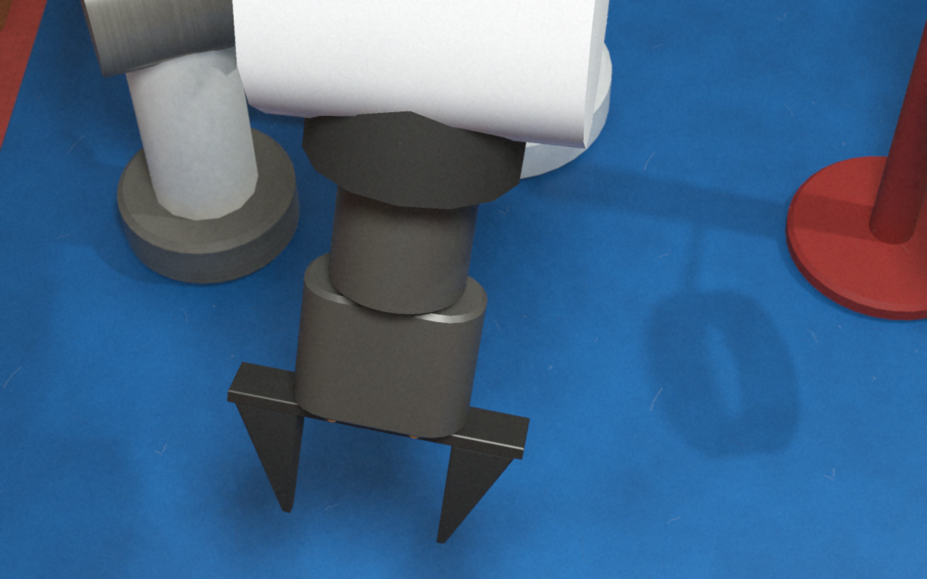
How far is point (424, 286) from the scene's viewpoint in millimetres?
606

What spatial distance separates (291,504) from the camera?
69.6cm

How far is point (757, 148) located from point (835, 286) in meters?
0.125

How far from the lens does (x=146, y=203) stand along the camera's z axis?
94.0 cm

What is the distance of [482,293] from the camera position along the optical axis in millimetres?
637

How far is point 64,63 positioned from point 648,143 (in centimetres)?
38.6

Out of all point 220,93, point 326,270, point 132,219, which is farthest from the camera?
point 132,219

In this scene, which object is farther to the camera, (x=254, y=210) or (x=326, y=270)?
(x=254, y=210)

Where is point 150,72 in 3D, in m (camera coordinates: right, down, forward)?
(-0.163, -0.113, 0.843)

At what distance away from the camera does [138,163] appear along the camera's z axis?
959 millimetres

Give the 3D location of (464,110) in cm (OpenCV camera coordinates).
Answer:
(0.0, -6.0, 54.5)

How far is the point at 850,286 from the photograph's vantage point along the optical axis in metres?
0.923

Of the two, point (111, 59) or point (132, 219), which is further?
point (132, 219)

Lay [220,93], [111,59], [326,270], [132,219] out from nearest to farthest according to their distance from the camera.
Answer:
[326,270] → [111,59] → [220,93] → [132,219]

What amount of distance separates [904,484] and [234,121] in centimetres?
41.0

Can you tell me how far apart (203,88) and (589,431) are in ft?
0.907

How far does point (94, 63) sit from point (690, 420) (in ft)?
1.521

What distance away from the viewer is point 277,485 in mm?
687

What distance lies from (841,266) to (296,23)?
49.2cm

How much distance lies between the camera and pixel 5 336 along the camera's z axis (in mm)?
924

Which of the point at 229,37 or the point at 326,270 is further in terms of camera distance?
the point at 229,37

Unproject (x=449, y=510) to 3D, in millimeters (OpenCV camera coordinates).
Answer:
(-6, 93, 680)

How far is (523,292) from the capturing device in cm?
94.0
